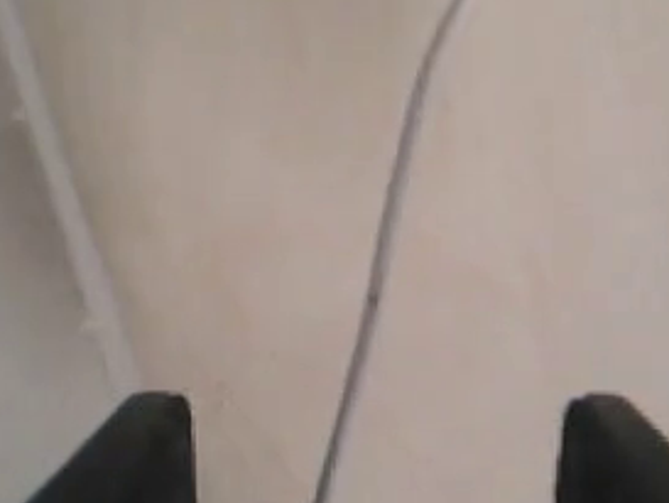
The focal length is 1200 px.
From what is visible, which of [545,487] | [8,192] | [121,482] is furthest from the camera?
[545,487]

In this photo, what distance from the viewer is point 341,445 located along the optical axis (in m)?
0.150

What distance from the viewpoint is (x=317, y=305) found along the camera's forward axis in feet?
0.484

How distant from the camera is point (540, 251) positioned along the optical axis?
0.514 feet

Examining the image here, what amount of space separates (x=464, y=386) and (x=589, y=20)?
0.166 feet

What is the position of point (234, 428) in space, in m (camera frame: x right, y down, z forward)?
(-0.012, 0.021, 0.145)

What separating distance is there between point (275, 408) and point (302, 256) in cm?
1.8

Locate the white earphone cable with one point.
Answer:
[405, 158]

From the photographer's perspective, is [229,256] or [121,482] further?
[229,256]

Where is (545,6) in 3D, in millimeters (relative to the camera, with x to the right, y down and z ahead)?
(28, -32, 155)

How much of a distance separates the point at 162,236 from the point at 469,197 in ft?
0.129

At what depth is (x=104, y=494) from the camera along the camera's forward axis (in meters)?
0.096

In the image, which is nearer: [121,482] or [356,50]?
[121,482]

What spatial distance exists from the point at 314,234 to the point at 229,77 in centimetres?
2.2

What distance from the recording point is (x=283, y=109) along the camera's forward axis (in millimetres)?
145

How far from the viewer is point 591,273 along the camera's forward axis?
0.522ft

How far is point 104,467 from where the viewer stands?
3.95 inches

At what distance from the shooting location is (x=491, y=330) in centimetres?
15.5
